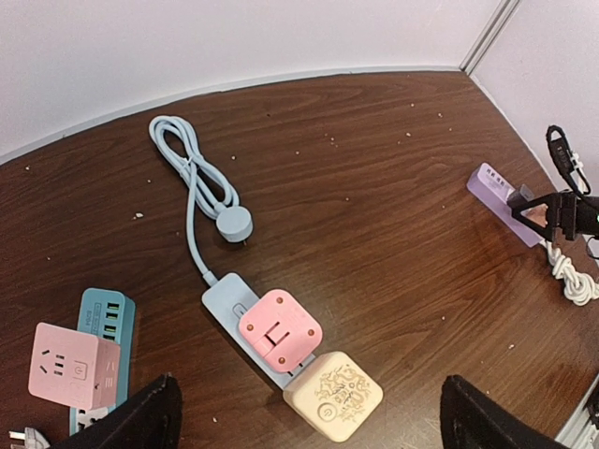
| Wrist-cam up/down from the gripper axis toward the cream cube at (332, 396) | down |
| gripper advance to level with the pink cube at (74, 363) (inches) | 2.2 |
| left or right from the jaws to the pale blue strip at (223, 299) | left |
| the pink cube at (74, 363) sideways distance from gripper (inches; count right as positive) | -6.9 |
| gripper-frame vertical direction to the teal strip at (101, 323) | down |
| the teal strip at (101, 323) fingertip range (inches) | 9.8 |
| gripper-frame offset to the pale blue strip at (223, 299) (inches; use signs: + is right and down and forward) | (-3.2, 3.5, 6.7) |
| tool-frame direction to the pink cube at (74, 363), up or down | down |
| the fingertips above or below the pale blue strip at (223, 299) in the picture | below |
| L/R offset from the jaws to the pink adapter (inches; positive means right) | -1.1 |
